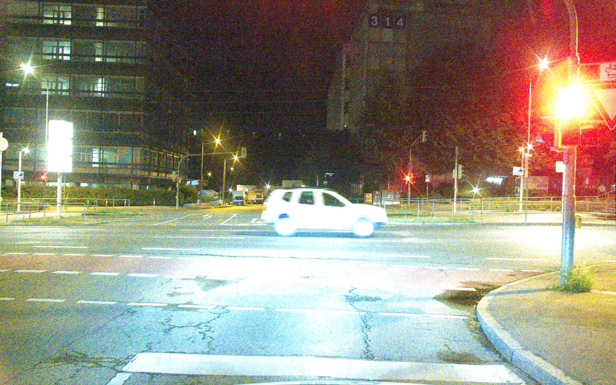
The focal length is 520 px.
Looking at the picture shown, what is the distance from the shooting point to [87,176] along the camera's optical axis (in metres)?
59.0

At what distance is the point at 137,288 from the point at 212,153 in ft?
148

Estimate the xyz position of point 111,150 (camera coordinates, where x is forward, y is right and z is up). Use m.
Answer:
(58.99, -22.96, 4.24)

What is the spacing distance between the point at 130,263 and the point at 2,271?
2288 millimetres

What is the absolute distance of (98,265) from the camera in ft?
34.2

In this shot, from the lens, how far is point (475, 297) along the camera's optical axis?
26.8 ft

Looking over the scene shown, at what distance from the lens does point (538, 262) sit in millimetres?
12507

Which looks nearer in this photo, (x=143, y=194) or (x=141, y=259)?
(x=141, y=259)

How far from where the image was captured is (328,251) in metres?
13.9

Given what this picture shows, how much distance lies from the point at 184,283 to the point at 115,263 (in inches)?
115

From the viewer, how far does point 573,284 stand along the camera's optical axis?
8.55m

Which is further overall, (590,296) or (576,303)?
(590,296)

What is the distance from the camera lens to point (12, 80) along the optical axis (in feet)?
194

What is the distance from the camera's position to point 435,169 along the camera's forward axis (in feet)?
205

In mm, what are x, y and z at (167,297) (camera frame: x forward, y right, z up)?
(7469, -2094, -1492)

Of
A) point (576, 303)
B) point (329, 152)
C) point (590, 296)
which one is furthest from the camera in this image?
point (329, 152)

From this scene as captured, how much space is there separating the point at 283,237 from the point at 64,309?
10964 mm

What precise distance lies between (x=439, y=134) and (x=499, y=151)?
6.55 metres

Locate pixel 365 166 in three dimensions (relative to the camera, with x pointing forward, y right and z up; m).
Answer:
(54.17, 5.48, 2.34)

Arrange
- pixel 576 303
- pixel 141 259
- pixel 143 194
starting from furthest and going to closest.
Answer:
pixel 143 194, pixel 141 259, pixel 576 303

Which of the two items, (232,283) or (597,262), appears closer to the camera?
(232,283)

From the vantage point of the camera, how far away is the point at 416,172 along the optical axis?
168ft

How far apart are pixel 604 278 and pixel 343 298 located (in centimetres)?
518
